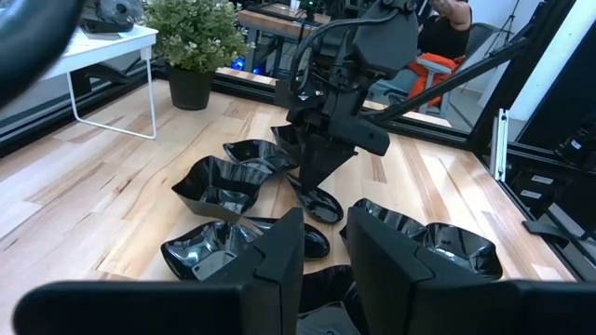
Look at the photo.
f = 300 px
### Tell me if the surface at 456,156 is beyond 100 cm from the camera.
No

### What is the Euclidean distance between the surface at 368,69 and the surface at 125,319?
30.3 cm

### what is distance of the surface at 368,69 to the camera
30.0 cm

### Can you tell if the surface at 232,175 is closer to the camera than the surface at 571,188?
Yes

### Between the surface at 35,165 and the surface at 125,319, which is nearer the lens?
The surface at 125,319

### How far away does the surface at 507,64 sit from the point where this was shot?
58.1 cm

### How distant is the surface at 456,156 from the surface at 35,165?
69.7 cm

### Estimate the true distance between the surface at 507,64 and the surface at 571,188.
32.8 cm

